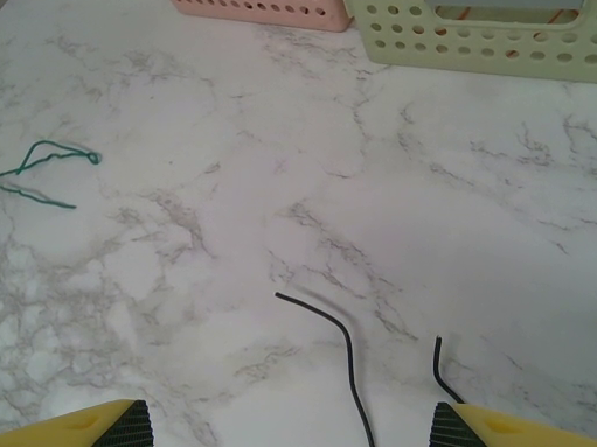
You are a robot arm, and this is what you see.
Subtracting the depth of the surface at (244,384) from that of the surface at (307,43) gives five inches.
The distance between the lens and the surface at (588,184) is ten inches.
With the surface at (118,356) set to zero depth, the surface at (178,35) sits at six inches.
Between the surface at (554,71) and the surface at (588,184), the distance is three inches.
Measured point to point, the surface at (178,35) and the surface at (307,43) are six inches apart.
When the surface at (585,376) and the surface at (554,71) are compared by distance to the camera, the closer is the surface at (585,376).
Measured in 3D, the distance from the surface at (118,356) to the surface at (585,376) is eleven inches.
